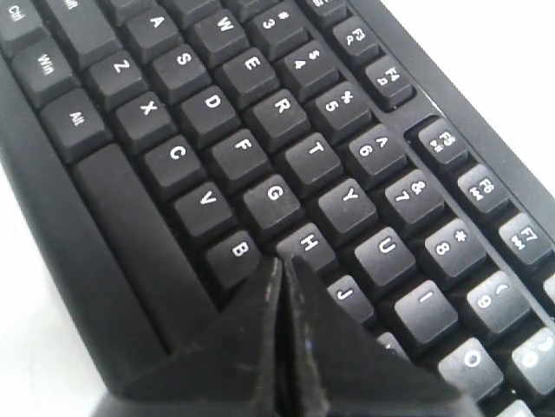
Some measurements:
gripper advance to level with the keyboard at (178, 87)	5 centimeters
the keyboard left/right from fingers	Left: 3 centimeters
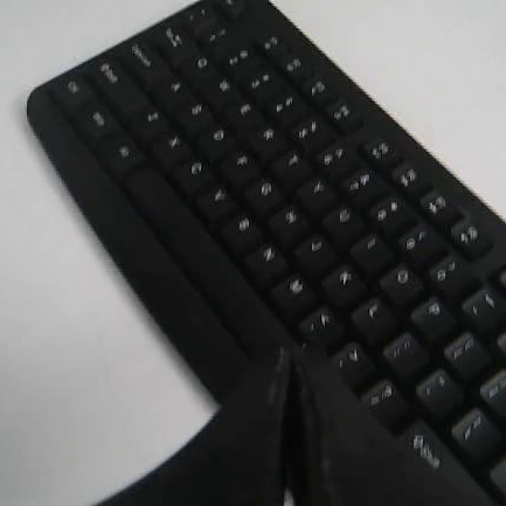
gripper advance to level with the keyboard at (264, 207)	15 centimeters
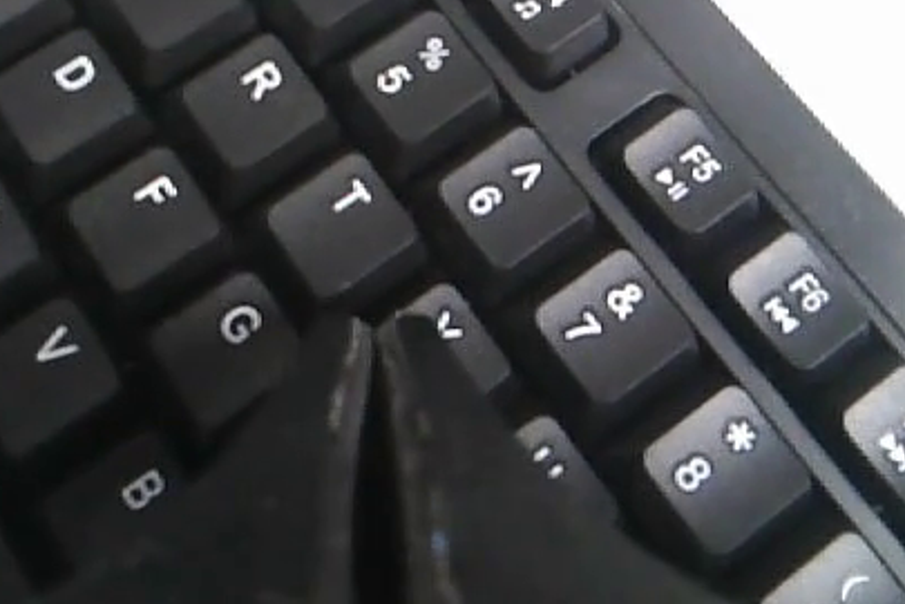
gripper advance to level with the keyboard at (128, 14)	4 centimeters
